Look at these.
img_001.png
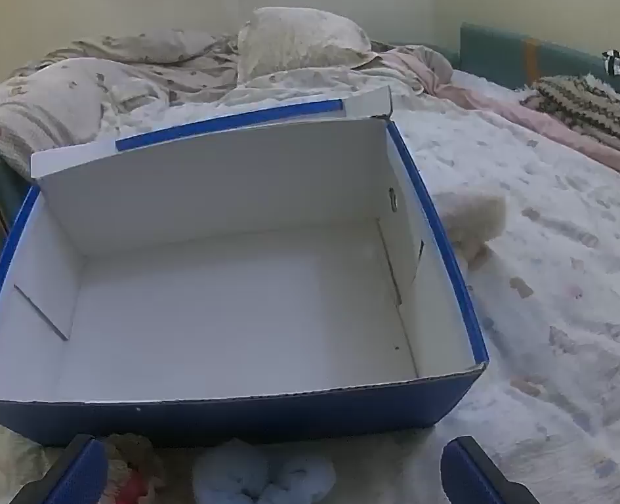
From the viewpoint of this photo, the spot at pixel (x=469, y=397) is 28.6cm away.
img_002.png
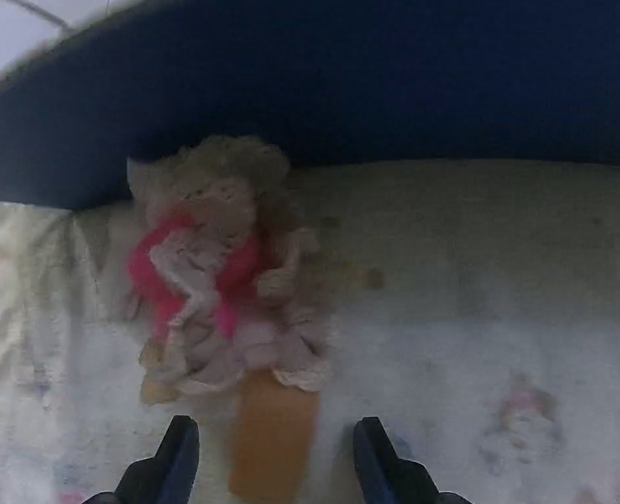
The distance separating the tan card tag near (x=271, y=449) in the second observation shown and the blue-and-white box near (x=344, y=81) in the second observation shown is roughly 10.8cm.
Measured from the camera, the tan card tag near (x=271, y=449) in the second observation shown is 11.8cm away.
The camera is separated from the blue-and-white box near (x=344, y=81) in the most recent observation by 8.1cm.
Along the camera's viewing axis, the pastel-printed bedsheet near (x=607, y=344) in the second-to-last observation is 30.1cm out.
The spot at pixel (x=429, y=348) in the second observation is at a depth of 12.2cm.
